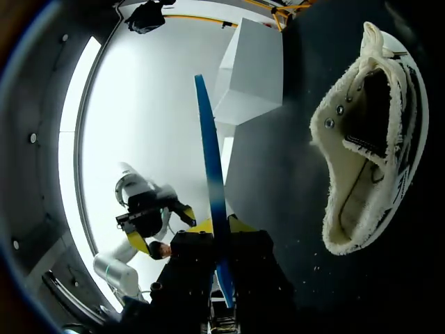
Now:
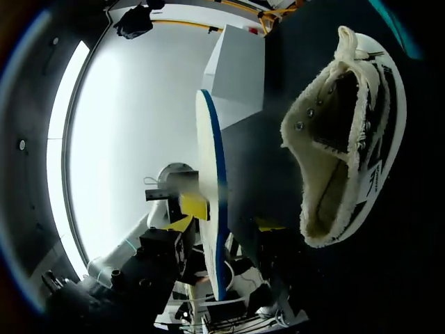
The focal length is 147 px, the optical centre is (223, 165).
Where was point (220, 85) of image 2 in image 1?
[238, 79]
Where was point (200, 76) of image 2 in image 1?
[216, 72]
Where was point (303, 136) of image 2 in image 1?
[333, 134]
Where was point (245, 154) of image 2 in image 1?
[263, 152]
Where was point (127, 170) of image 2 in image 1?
[140, 165]
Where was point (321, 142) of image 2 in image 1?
[354, 142]
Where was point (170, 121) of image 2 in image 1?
[184, 117]
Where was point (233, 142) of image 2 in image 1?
[250, 139]
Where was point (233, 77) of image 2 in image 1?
[251, 72]
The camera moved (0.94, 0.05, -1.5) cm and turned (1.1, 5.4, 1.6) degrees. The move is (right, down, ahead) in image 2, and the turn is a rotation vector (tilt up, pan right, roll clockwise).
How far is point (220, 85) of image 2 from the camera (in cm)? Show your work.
Same point in image 1: (238, 79)
Lens distortion: too large to triangulate
Estimated depth ≈ 31.8 cm
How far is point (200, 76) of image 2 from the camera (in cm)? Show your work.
Same point in image 1: (216, 72)
Lens distortion: too large to triangulate
Estimated depth ≈ 145.4 cm
